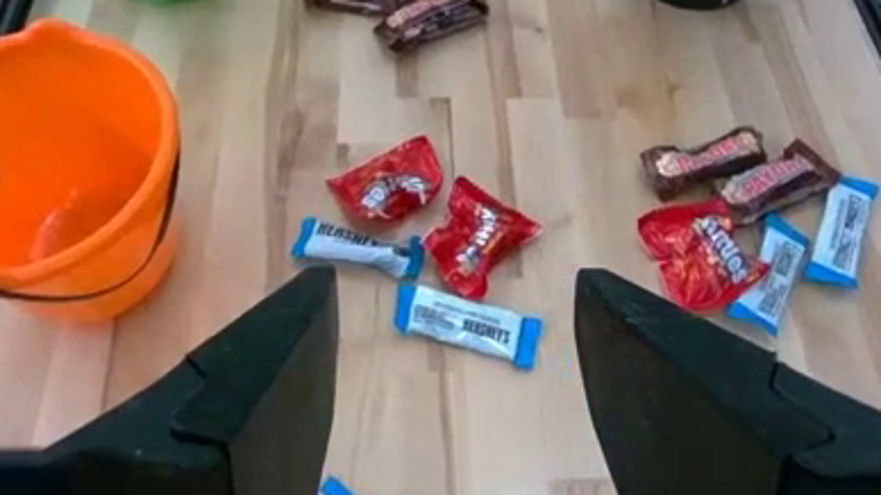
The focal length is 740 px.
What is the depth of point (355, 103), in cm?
58.2
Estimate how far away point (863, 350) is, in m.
0.475
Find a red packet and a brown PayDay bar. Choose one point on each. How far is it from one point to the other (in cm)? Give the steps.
Red packet: pixel (484, 230), depth: about 49.9 cm
Brown PayDay bar: pixel (682, 166), depth: about 52.8 cm
Offset across the image: about 15.2 cm
Depth offset = 52.8 - 49.9 = 2.9 cm
Distance = sqrt(offset across the image^2 + depth offset^2) = sqrt(15.2^2 + 2.9^2) = 15.5 cm
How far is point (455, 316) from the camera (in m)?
0.473
